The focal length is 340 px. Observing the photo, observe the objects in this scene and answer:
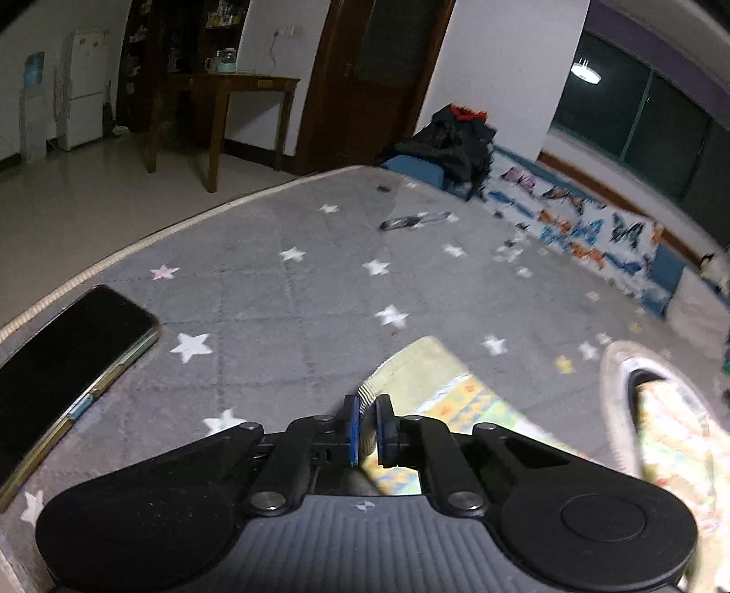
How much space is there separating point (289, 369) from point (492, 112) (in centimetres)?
211.3

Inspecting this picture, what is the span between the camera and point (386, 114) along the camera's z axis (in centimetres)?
198.7

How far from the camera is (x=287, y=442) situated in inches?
3.40

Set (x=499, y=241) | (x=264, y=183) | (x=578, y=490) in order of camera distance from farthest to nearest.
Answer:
1. (x=264, y=183)
2. (x=499, y=241)
3. (x=578, y=490)

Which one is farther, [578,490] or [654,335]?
[654,335]

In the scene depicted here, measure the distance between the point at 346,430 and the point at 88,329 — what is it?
18.1 cm

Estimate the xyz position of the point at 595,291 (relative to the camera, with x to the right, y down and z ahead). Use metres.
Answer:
(0.358, -0.045, 0.442)

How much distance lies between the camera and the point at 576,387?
0.822 feet

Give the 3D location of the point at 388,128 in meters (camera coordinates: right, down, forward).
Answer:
(0.146, -1.298, 2.036)

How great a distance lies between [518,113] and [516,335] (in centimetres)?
197.4

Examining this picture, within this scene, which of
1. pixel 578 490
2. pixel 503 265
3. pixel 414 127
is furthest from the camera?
pixel 414 127

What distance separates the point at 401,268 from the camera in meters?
0.322

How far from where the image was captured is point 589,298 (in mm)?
412

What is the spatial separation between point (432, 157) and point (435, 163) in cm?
3.5

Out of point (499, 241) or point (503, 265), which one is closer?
point (503, 265)

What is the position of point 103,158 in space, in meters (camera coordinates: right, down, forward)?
(-2.501, -1.539, 2.212)

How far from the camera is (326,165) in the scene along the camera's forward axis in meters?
2.360

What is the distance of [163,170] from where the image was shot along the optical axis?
2.111 m

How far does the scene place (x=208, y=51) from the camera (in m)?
2.137

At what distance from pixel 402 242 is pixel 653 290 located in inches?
81.33

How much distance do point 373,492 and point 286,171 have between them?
8.996 feet

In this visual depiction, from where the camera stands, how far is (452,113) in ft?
5.062

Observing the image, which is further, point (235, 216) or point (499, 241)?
point (499, 241)
